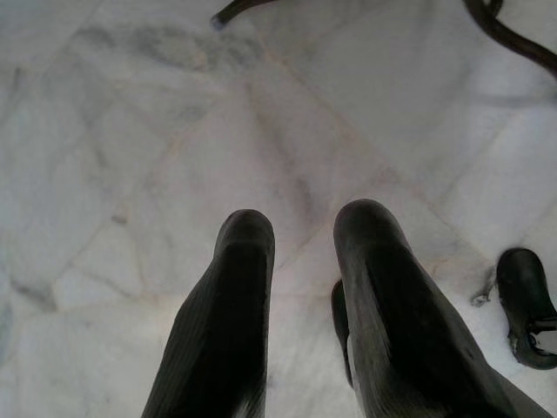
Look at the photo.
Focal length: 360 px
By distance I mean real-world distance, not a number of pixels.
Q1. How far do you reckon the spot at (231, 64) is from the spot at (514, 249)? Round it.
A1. 61cm.

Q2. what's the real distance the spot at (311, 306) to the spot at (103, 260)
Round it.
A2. 43cm.

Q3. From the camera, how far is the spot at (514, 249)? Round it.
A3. 60cm.

